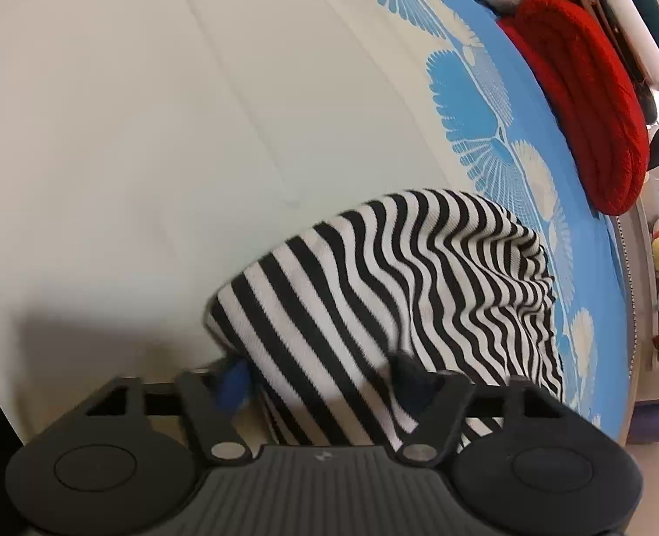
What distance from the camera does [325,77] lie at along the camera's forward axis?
0.763 feet

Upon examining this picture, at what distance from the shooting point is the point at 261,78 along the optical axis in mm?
202

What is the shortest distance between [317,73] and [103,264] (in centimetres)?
20.7

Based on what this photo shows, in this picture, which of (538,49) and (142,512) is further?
(538,49)

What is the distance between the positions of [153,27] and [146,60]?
37mm

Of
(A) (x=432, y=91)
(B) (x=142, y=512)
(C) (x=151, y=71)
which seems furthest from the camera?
(A) (x=432, y=91)

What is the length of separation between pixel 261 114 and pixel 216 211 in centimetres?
7.7

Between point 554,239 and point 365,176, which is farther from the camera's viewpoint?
point 554,239

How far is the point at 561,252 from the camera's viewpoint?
0.437 m

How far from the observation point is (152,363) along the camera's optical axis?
5.69 inches

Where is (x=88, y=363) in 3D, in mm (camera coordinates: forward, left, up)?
(127, 121, -47)

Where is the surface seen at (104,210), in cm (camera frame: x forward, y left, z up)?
(14.2, 11.9, 3.1)

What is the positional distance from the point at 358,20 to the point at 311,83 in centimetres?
13.5

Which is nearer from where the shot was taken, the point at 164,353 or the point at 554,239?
the point at 164,353

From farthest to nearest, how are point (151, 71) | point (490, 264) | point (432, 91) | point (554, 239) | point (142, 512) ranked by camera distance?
1. point (554, 239)
2. point (432, 91)
3. point (490, 264)
4. point (151, 71)
5. point (142, 512)

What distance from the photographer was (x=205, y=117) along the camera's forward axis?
0.178m

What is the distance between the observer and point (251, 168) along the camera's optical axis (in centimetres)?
18.9

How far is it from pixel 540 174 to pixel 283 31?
0.443 m

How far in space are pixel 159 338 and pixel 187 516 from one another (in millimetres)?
127

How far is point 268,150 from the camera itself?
0.646 ft

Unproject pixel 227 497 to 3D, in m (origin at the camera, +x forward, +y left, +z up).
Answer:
(0.045, 0.018, -0.040)

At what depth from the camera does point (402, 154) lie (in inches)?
10.25

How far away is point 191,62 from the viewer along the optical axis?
0.177 metres
